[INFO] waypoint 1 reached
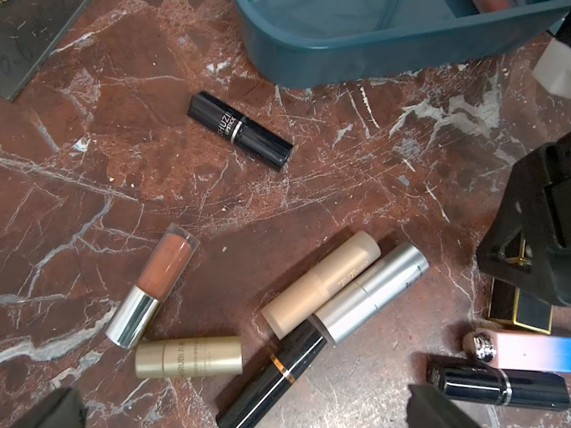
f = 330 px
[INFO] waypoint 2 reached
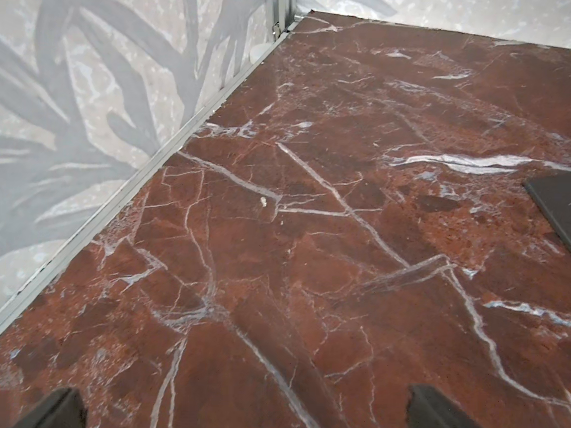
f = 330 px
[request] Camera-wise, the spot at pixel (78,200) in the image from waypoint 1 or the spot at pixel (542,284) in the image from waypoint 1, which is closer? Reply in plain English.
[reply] Comparing the spot at pixel (78,200) in the image from waypoint 1 with the spot at pixel (542,284) in the image from waypoint 1, the nearer to the camera is the spot at pixel (542,284) in the image from waypoint 1.
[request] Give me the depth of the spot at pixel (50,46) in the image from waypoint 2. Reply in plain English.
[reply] The camera sees the spot at pixel (50,46) in the image from waypoint 2 at a depth of 227 mm.
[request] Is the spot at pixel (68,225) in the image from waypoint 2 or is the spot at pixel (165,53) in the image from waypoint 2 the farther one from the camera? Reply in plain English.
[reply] Comparing how far the spot at pixel (68,225) in the image from waypoint 2 and the spot at pixel (165,53) in the image from waypoint 2 are from the camera, the farther is the spot at pixel (165,53) in the image from waypoint 2.
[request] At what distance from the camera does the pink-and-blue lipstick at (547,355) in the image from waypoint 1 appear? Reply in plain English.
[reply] In camera coordinates, the pink-and-blue lipstick at (547,355) in the image from waypoint 1 has a depth of 223 mm.
